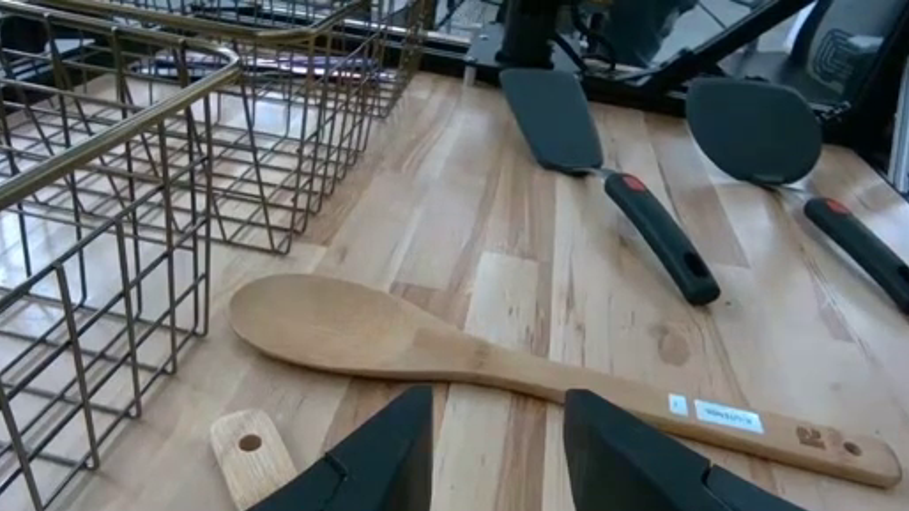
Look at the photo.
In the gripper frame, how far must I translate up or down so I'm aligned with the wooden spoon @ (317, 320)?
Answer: down: 40 millimeters
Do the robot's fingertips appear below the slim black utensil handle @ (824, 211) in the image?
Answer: yes
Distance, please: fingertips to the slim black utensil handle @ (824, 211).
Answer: 442 millimeters
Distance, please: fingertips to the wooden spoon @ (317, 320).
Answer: 195 millimeters
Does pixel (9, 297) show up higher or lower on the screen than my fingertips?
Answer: higher
